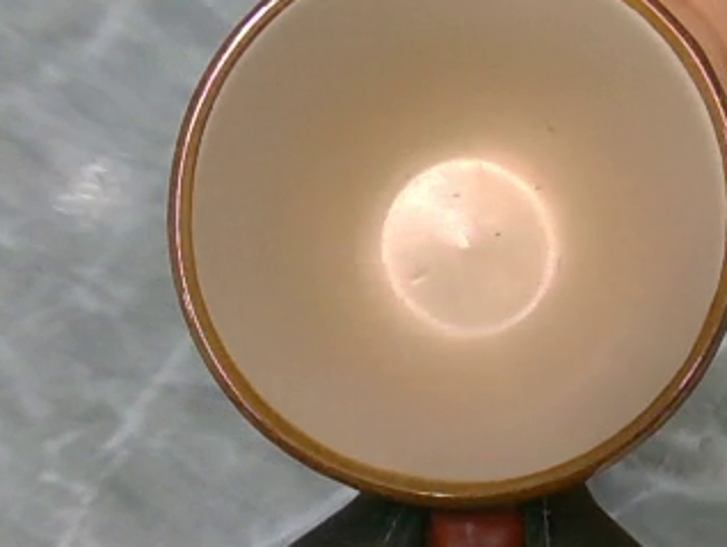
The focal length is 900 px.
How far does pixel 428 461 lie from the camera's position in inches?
4.07

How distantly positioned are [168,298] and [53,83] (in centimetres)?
4.7

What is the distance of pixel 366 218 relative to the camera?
0.117 m

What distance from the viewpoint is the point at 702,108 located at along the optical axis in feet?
0.328

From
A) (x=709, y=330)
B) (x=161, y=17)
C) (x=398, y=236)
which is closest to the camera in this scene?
(x=709, y=330)

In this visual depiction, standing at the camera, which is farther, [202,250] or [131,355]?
[131,355]

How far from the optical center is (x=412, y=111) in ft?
0.372

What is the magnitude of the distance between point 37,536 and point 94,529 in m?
0.012

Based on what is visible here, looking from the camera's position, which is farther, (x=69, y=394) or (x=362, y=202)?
(x=69, y=394)

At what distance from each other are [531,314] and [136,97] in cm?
10.7

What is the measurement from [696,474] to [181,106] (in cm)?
12.8

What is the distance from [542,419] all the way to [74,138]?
0.407 ft

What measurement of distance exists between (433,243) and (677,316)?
33 mm

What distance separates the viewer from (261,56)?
4.10 inches

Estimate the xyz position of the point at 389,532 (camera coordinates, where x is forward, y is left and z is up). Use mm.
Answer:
(97, -3, -28)

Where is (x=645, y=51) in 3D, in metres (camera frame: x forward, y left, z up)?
(0.102, -0.033, 0.026)

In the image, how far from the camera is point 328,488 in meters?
0.189

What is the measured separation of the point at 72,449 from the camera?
7.72 inches

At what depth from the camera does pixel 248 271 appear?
0.351 ft

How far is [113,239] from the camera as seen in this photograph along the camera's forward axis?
7.53 inches

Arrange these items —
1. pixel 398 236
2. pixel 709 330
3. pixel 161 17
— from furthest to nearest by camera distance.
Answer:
pixel 161 17 > pixel 398 236 > pixel 709 330

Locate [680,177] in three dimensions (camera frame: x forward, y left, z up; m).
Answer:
(0.103, -0.037, 0.012)

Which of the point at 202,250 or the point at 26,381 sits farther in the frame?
the point at 26,381
